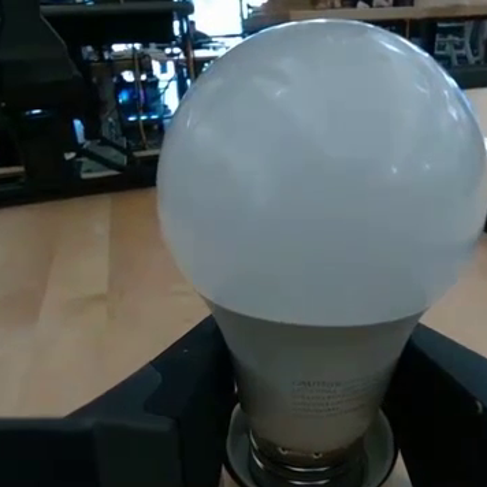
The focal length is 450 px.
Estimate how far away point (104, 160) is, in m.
0.51
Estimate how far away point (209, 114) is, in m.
0.06
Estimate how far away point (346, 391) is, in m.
0.08
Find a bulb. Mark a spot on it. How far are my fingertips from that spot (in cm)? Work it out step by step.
Where the fingertips would meet: at (305, 324), depth ≈ 10.9 cm
Bulb: at (323, 192), depth ≈ 5.7 cm
Forward = object depth − fingertip depth = 5.7 − 10.9 = -5.2 cm
Right of the fingertips ≈ -0.3 cm
Down from the fingertips ≈ -2.6 cm
Distance = √(forward² + right² + down²) = √((-5.2)² + (-0.3)² + (-2.6)²) = 5.8 cm
